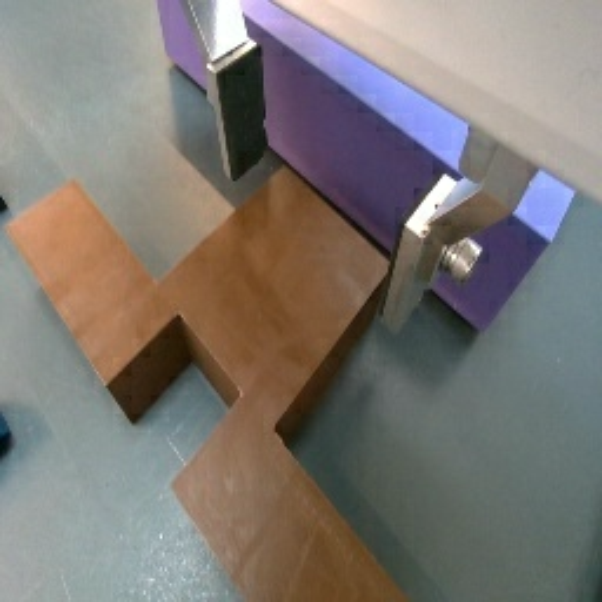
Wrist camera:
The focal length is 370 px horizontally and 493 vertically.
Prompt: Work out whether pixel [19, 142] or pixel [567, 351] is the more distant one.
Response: Pixel [19, 142].

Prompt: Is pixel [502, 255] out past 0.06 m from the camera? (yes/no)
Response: Yes.

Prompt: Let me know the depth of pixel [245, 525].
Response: 0.105 m.

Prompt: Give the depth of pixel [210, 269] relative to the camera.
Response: 0.141 m.

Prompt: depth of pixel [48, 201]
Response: 0.150 m.

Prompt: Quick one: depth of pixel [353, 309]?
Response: 0.138 m.

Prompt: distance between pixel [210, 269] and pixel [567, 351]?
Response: 0.167 m.

